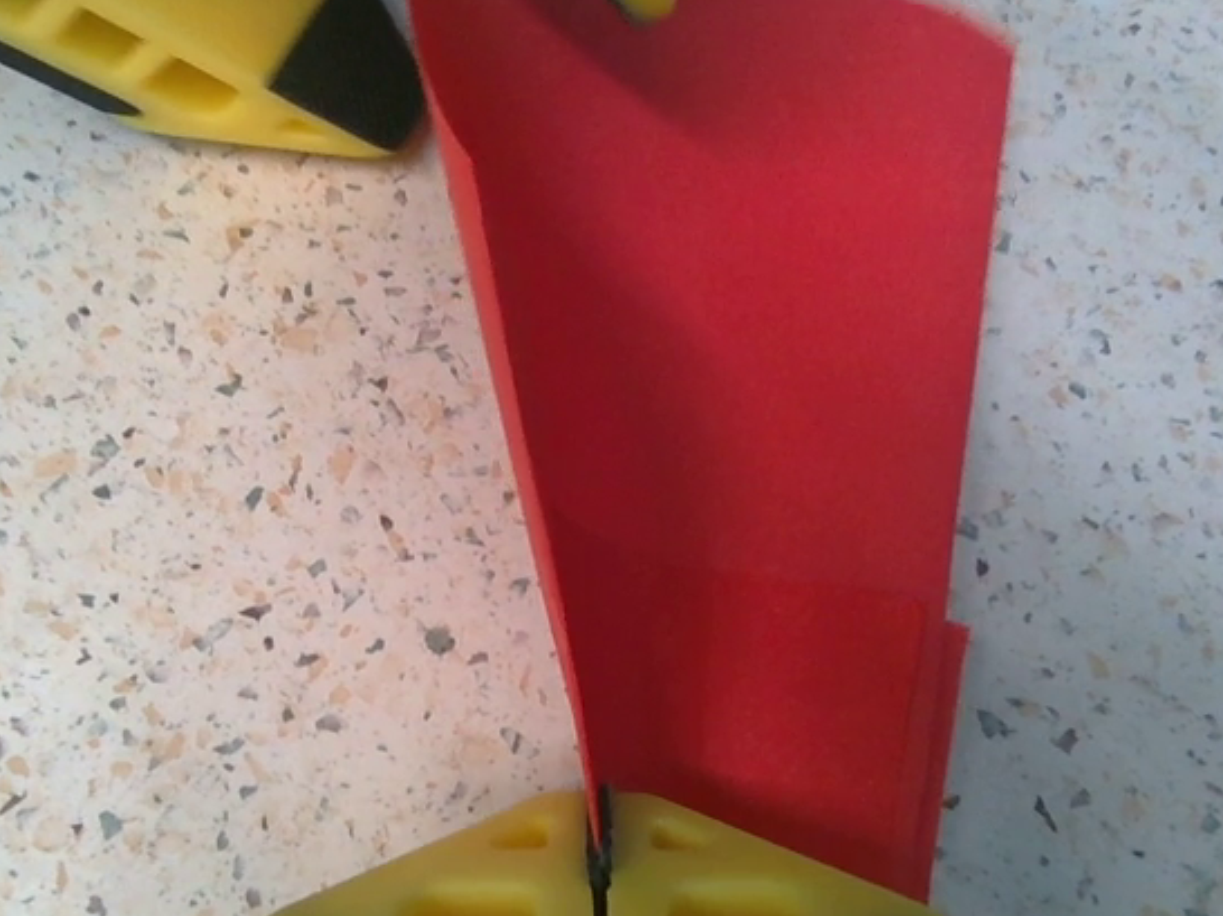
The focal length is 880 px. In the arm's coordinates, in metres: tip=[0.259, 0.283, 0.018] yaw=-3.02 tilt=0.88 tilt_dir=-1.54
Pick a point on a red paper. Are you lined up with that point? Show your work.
Red paper: pixel (726, 204)
Going straight down, the gripper lands at: (591, 846)
Error right in the picture ≈ 0.020 m
Error up in the picture ≈ 0.090 m
Picture right, in the arm's axes = (cos(yaw), sin(yaw)) = (cos(-3.02), sin(-3.02)) = (-0.993, -0.121)
Picture up, in the arm's axes = (-sin(yaw), cos(yaw)) = (0.121, -0.993)
Move = error right * picture right + error up * picture up = 0.020 * (-0.993, -0.121) + 0.090 * (0.121, -0.993) = (-0.009, -0.092) m
New position = tip + move = (0.259, 0.283) + (-0.009, -0.092) = (0.250, 0.191) m
Length of the move = sqrt((-0.009)^2 + (-0.092)^2) = 0.092 m
Lined up (within 0.02 m)? 0.092 >= 0.02, so no
